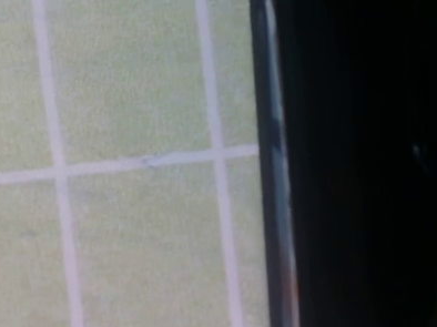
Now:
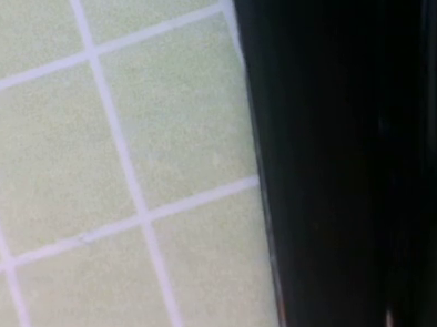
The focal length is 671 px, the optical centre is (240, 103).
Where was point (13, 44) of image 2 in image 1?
out of view
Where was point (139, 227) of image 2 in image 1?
[211, 163]
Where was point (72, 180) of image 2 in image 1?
[148, 97]
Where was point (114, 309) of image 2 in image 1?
[168, 241]
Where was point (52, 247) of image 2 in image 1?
[113, 164]
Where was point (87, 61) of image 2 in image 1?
out of view
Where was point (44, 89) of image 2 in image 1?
out of view
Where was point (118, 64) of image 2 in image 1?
out of view
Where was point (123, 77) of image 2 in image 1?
out of view
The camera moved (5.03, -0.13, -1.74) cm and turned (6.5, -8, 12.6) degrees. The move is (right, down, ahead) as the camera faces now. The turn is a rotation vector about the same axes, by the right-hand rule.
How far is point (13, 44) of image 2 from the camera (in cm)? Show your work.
In image 1: out of view, so can't triangulate
Estimated depth ≈ 19.6 cm
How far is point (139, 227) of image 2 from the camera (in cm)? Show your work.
In image 1: (211, 163)
Lens distortion: small
Corrected for the turn = (211, 163) rotated by (-6.5, 8, -12.6) degrees = (327, 235)
Disparity in x = 327 - 139 = 188 px
Pixels from centre = 327 - 240 = 87 px
Depth = (focal length · move right - pixels from centre · move ahead) / disparity = (671 · 5.03 - 87 · (-1.74)) / 188 = (3375.13 - (-151.38)) / 188 = 3526.51 / 188 = 18.8 cm
